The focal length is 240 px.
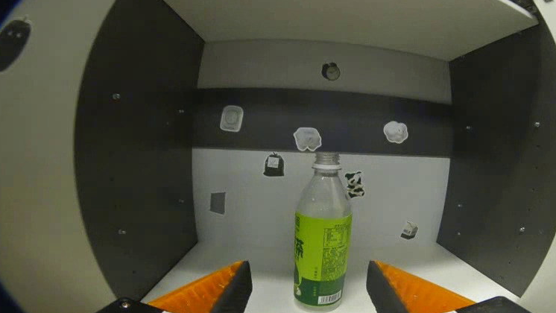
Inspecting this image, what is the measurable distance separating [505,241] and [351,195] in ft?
0.911

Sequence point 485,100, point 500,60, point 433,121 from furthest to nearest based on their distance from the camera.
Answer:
1. point 433,121
2. point 485,100
3. point 500,60

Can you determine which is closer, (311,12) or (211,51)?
(311,12)

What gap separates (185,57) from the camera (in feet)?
1.065

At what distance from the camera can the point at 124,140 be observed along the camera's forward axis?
0.217 m

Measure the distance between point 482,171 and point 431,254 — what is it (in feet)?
0.649

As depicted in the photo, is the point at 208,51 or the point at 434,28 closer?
the point at 434,28

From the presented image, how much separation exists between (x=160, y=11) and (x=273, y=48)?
0.704 feet

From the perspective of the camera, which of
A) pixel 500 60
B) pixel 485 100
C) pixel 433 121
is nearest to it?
pixel 500 60

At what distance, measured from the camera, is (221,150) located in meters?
0.392

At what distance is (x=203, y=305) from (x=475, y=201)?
1.345ft

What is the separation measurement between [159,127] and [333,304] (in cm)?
33.2

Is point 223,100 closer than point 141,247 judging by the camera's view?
No

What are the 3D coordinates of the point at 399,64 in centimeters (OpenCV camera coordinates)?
(22.1, -20.0, 37.5)

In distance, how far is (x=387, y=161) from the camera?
38.7cm

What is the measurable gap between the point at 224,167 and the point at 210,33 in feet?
0.869

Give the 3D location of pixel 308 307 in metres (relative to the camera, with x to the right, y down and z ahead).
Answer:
(0.029, 0.203, 0.229)

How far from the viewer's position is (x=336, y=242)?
216 mm

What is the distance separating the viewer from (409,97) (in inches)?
14.84

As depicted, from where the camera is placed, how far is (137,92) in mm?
228

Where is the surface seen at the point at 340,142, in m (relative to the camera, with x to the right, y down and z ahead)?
(0.105, -0.026, 0.387)

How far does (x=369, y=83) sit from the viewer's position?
379 mm

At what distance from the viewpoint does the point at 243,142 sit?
1.279ft
